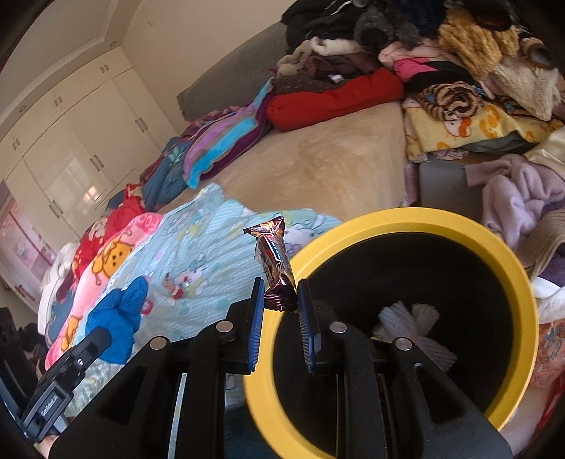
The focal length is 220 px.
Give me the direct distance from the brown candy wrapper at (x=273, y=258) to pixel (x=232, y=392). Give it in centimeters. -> The straight-line distance between the brown candy wrapper at (x=273, y=258) and pixel (x=232, y=392) is 19.6 centimeters.
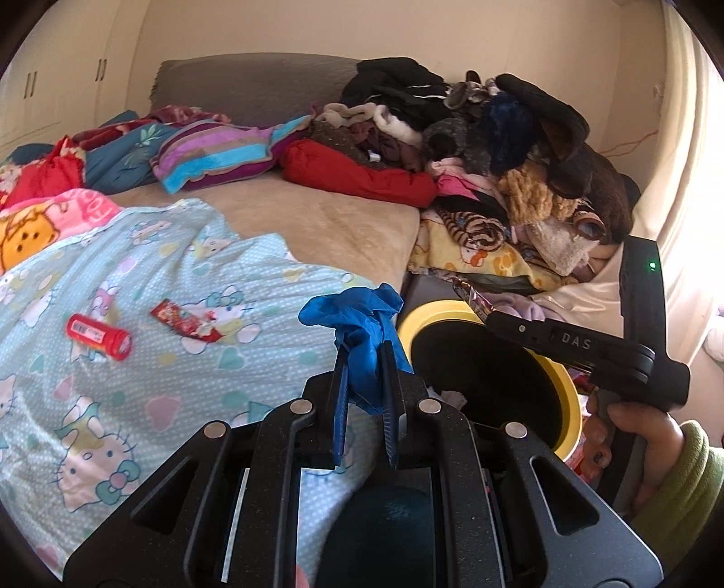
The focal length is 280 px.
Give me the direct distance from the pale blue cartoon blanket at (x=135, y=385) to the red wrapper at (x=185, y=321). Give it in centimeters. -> The straight-line distance between the pale blue cartoon blanket at (x=135, y=385) and the red wrapper at (x=185, y=321) is 9.2 centimeters.
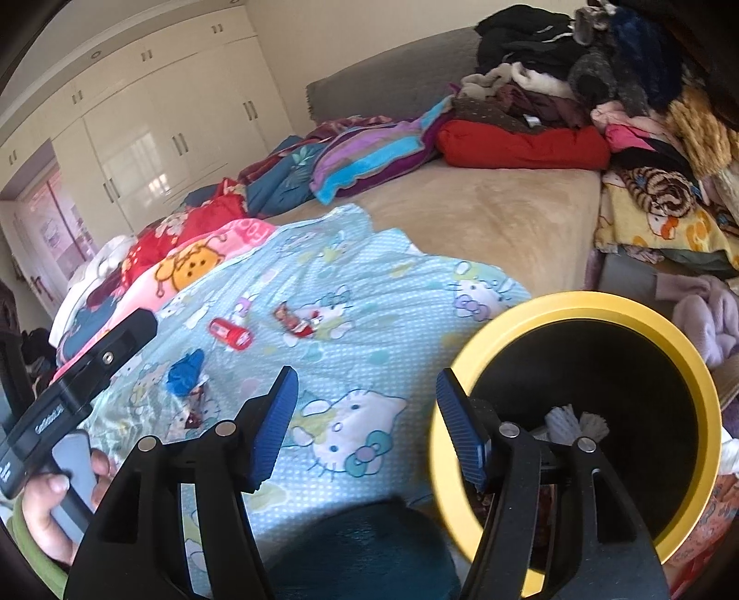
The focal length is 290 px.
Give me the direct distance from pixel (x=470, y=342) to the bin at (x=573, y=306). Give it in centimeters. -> The straight-line distance between pixel (x=470, y=342) and the bin at (x=573, y=306) is 11.7 centimeters.
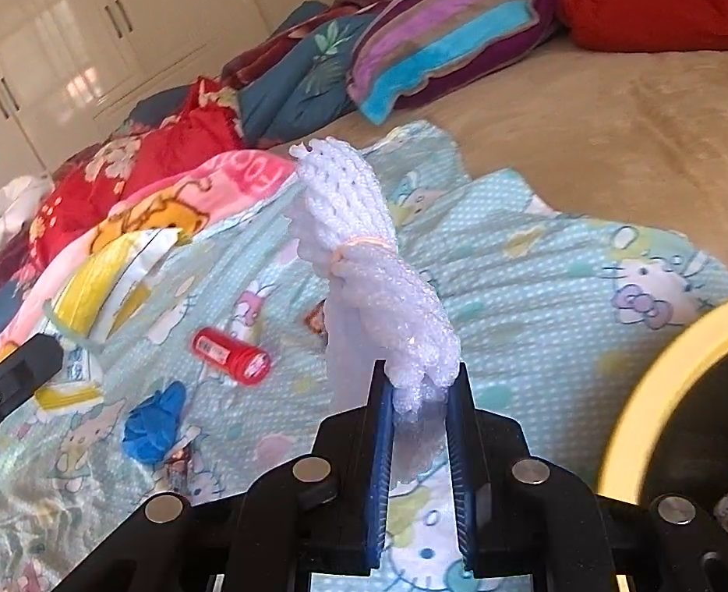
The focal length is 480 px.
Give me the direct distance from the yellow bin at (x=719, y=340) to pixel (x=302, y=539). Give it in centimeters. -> The straight-line distance between the yellow bin at (x=719, y=340) and pixel (x=302, y=539) is 24.2 centimeters.
